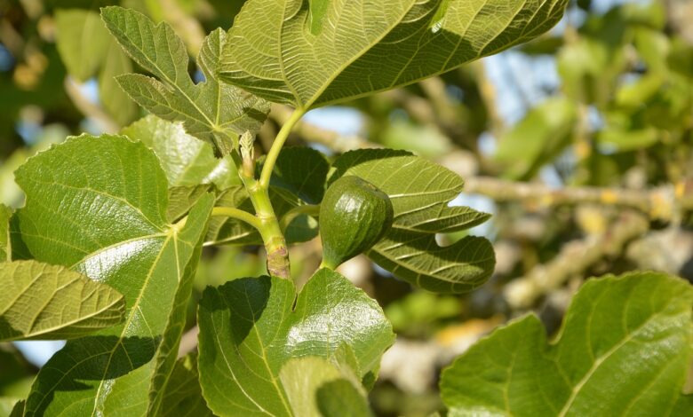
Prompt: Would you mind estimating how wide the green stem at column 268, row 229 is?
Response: 0.8 centimeters

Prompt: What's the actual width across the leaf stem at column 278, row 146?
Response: 0.4 centimeters

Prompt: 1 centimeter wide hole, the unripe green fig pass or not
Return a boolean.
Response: false

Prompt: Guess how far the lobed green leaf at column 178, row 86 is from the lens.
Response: 54.7 centimeters

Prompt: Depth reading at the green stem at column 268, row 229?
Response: 54.3 centimeters

